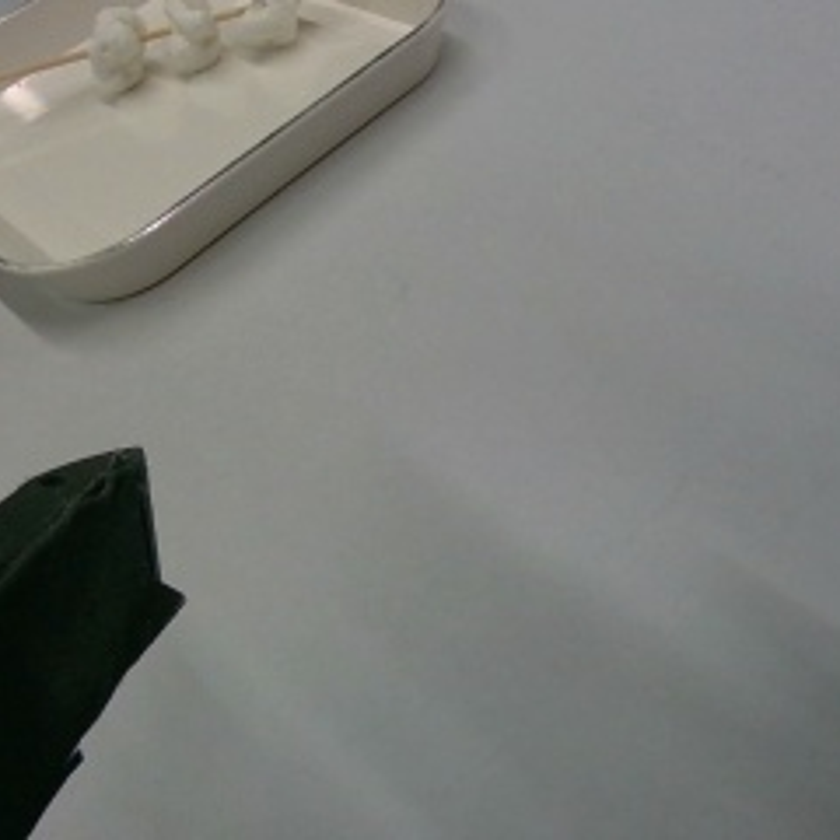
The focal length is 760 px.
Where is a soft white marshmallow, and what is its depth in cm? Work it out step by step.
Location: (117, 43)
Endpoints: (89, 52), (145, 52)
Span in pixels = 145 - 89 = 56 px
Actual span: about 1.9 cm
Depth = focal length * actual span / span in pixels = 760 * 1.9 / 56 = 25.8 cm
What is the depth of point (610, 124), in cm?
19.7
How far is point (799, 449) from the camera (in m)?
0.13
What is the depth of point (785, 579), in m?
0.12
